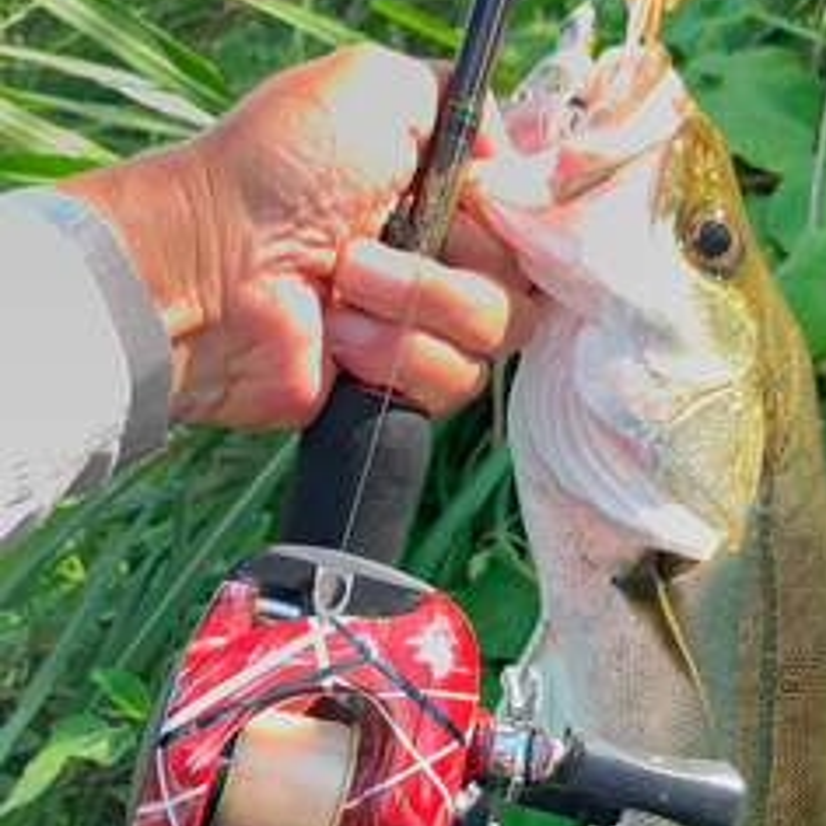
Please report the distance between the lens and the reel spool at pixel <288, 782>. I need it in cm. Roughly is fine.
Somewhere near 47 cm.
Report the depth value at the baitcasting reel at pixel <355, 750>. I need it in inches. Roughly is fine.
The baitcasting reel at pixel <355, 750> sits about 19 in away.
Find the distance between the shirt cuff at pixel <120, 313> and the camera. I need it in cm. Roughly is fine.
Approximately 54 cm.
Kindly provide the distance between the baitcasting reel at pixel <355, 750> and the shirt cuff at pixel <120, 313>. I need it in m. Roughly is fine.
They're about 0.13 m apart.
